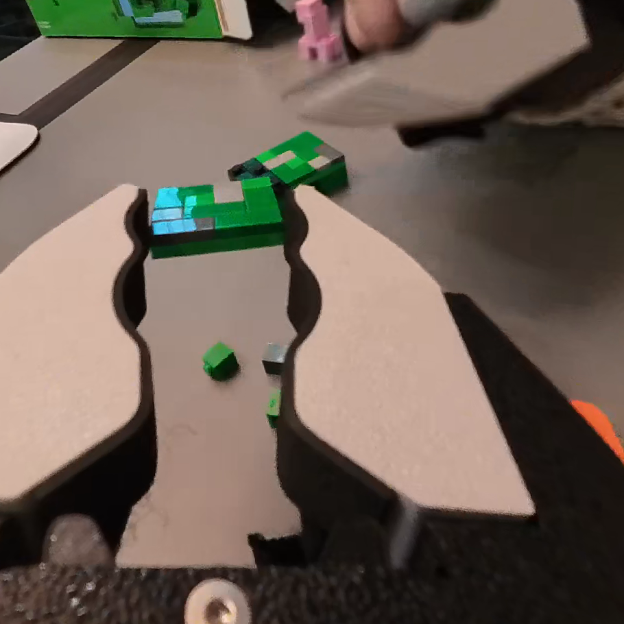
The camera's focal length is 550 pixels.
Of the two, the spot at pixel (x=437, y=186) and the spot at pixel (x=409, y=7), which is closest to the camera?
spot at pixel (x=409, y=7)

Depth-wise, the spot at pixel (x=228, y=392) or the spot at pixel (x=315, y=204): which comes first?
spot at pixel (x=315, y=204)

I need the actual distance from the spot at pixel (x=409, y=7) to the spot at pixel (x=239, y=17), not the on-screen one. Answer in mm. Number only.
230

hey which is further back, the spot at pixel (x=130, y=470) or the spot at pixel (x=575, y=348)
spot at pixel (x=575, y=348)

In three-dimensional space, how far apart are the spot at pixel (x=228, y=392) and the spot at pixel (x=315, y=204), in mm? Number only.
103

Range to the spot at pixel (x=239, y=17), in mm? Number only.
384

